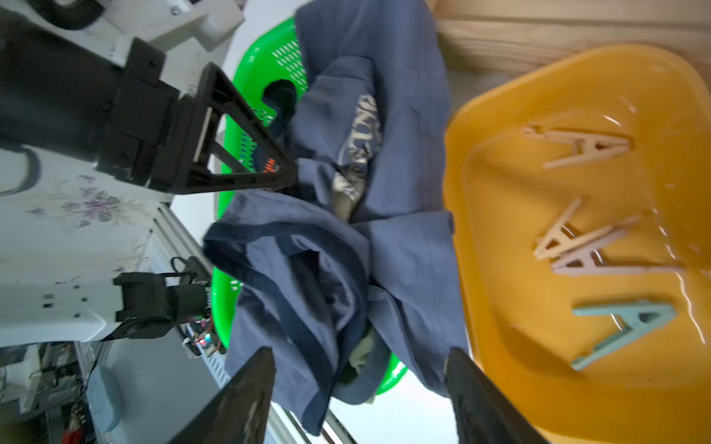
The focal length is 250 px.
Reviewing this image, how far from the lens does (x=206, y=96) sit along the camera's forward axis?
0.436 ft

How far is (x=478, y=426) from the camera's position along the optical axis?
0.074 meters

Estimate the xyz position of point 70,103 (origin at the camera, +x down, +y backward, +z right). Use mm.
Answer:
(-54, -123, -142)

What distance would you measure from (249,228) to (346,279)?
0.315ft

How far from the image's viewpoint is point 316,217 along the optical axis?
20.0cm

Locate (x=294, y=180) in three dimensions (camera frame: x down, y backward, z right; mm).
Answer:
(-28, -185, -47)

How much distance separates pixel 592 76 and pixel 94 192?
0.823 metres

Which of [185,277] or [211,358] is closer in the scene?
[211,358]

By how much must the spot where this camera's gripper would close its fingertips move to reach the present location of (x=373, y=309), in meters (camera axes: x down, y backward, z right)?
(0.012, -0.095, 0.011)

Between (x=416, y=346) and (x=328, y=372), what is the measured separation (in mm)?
68

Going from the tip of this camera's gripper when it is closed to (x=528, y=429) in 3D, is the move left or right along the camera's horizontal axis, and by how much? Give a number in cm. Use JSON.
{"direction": "right", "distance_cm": 4.1}

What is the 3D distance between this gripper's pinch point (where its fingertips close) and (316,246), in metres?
0.104

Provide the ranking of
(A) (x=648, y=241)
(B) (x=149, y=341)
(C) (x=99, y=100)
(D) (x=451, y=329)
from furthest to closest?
(B) (x=149, y=341)
(A) (x=648, y=241)
(D) (x=451, y=329)
(C) (x=99, y=100)

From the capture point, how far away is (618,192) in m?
0.209

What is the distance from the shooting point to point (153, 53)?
130 millimetres

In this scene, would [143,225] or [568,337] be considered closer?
[568,337]

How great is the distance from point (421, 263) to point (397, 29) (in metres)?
0.197

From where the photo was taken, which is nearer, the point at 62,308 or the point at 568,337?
the point at 568,337

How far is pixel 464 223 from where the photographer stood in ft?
0.838

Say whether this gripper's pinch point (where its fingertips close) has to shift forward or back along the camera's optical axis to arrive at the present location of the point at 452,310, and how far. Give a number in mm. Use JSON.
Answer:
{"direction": "forward", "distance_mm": 78}

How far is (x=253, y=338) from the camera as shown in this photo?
0.230 metres

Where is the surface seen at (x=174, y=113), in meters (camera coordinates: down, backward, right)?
(-0.055, -0.136, -0.101)

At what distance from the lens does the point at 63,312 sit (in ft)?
0.967

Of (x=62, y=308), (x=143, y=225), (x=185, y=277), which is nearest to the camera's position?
(x=62, y=308)

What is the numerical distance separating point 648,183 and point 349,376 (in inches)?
11.01

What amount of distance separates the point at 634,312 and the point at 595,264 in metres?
0.039

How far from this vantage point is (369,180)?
22.2 cm
